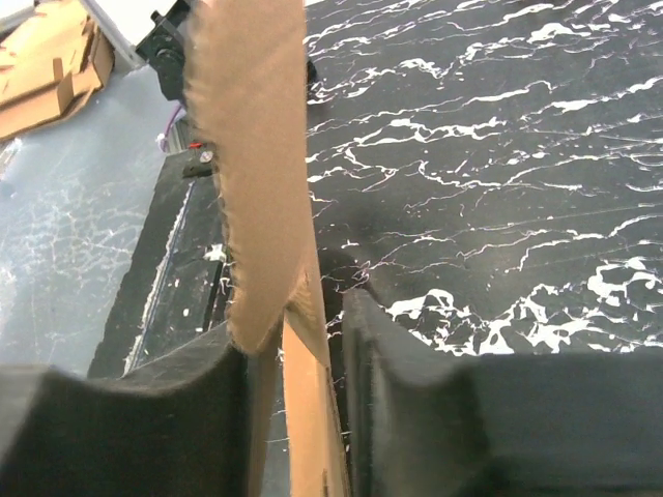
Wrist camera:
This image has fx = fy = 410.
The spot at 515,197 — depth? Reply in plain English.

From the lens, the spot at 515,197 is about 34.1 centimeters away.

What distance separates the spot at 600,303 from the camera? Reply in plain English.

The distance between the lens and the spot at 600,303 is 27.3 centimeters.

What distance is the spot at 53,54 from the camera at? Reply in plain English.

The spot at 53,54 has a depth from the camera of 83.2 centimeters.

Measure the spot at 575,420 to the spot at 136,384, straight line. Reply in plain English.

Measured in 3D, the distance from the spot at 575,420 to the spot at 136,384 is 6.6 centimeters.

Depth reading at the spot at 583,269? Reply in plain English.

The distance between the lens and the spot at 583,269 is 29.0 centimeters.

